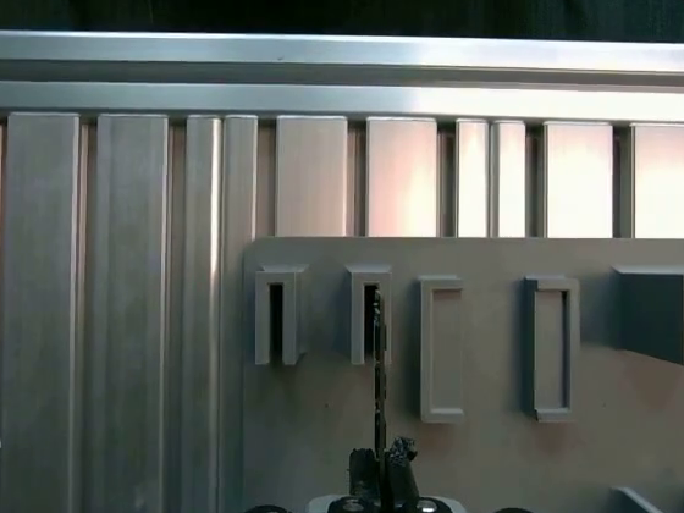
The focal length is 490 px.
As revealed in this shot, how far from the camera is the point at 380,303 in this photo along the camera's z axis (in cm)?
18.5

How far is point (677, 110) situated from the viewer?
0.705 ft

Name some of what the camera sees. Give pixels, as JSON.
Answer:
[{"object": "ram", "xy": [376, 363]}]

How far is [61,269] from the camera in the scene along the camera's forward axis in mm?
209

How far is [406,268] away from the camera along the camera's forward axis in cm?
20.5

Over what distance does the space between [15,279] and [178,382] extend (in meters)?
0.08

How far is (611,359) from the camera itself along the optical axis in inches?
8.16

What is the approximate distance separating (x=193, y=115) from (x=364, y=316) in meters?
0.12

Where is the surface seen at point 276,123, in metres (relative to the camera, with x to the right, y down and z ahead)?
(-0.028, -0.058, 0.212)

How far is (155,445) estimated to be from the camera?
20.8cm

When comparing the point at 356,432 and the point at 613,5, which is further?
the point at 613,5

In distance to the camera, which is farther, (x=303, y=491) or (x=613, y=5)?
(x=613, y=5)

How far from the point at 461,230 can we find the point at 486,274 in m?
0.02

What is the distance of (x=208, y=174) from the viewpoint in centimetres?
21.1

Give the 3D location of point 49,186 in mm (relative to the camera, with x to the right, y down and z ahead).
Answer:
(-127, -31, 209)

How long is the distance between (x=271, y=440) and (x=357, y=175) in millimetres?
120

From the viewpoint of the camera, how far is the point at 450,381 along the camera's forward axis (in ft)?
0.64

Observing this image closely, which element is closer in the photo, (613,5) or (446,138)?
(446,138)
